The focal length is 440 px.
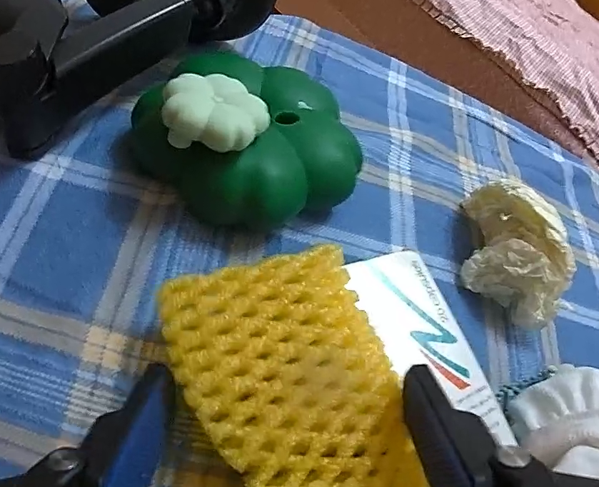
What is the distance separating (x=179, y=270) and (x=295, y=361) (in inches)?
2.23

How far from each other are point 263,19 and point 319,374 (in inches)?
7.30

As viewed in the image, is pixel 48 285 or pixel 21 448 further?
pixel 48 285

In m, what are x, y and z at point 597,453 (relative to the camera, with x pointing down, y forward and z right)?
(0.065, 0.103, 0.094)

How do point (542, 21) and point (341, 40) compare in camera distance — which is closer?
point (341, 40)

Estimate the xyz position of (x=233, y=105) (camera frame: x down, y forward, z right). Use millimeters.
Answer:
(-48, 146, -23)

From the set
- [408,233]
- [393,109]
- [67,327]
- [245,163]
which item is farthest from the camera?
[393,109]

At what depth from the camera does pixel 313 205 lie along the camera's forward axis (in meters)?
0.17

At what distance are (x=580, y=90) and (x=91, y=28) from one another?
32.91 inches

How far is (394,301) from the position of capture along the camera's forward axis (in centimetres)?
14.5

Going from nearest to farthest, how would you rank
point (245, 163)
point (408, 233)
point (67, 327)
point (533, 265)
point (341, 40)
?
point (67, 327) < point (245, 163) < point (533, 265) < point (408, 233) < point (341, 40)

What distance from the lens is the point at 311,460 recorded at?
10.1 cm

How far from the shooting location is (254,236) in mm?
167

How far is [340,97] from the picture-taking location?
9.47 inches

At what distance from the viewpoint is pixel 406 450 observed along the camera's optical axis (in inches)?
4.20

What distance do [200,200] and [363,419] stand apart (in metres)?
0.09

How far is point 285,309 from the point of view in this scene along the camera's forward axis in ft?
0.40

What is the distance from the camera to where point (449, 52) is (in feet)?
2.56

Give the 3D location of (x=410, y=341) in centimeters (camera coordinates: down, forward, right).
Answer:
(3.2, 13.8, 3.6)

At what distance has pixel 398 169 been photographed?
0.22 metres

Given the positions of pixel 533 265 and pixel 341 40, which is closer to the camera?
pixel 533 265

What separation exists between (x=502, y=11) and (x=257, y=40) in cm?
78.7

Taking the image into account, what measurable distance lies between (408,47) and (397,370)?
0.88 meters
